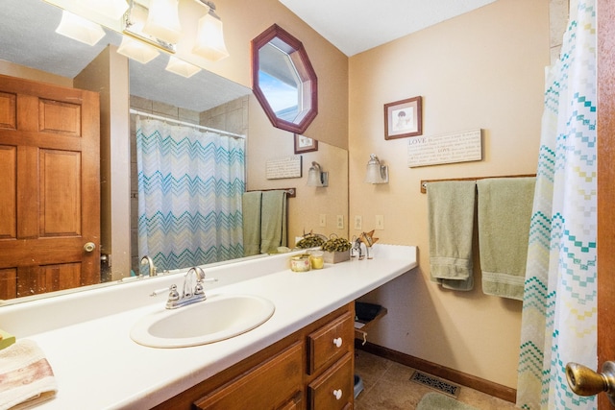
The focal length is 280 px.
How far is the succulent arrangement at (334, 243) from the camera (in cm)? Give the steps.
Opposite edges: (322, 244), (351, 244)
Physical size ≈ 19.5 cm
Size in pixels = 351 − 322 = 29 px
Depth = focal length × physical size / size in pixels = 280 × 19.5 / 29 = 188.3 cm
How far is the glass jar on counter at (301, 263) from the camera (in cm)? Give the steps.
Opposite edges: (289, 262), (311, 262)
Physical size ≈ 12.2 cm
Size in pixels = 311 − 289 = 22 px
Depth = focal length × physical size / size in pixels = 280 × 12.2 / 22 = 155.3 cm
